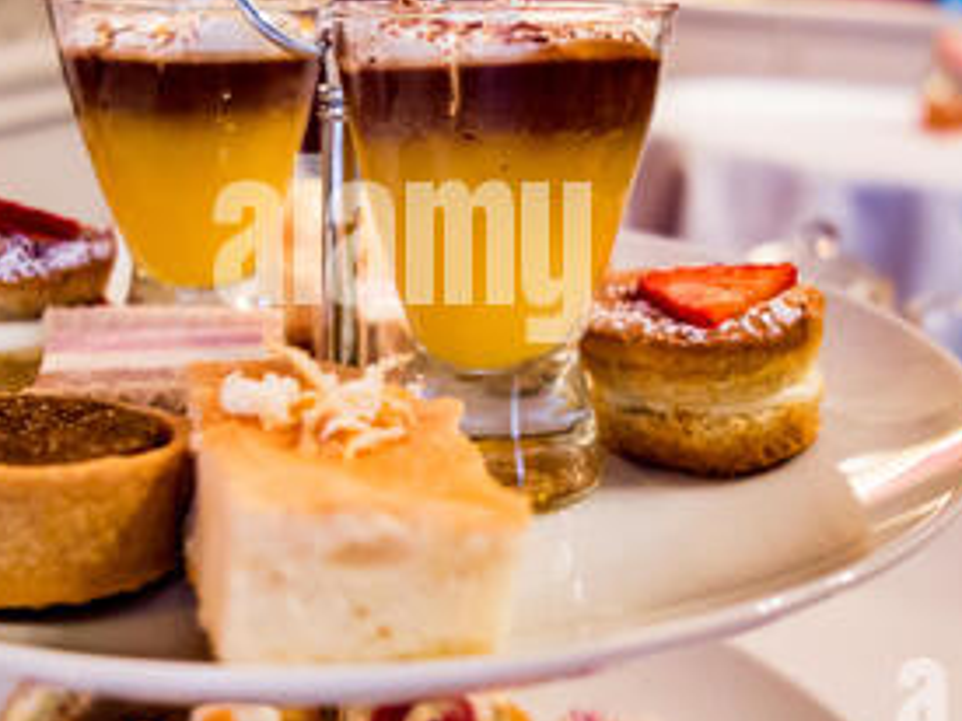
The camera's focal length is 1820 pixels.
<question>What would the dessert glass at 501,197 measure tip to tip?
[A] 89 millimetres
[B] 55 millimetres
[C] 235 millimetres
[D] 145 millimetres</question>
<answer>[A]</answer>
<question>I'm curious how wide the slice of cake at 344,519 is.
[A] 50 millimetres
[B] 98 millimetres</question>
<answer>[A]</answer>
<question>the depth at the slice of cake at 344,519?
[A] 253 millimetres
[B] 118 millimetres</question>
<answer>[A]</answer>
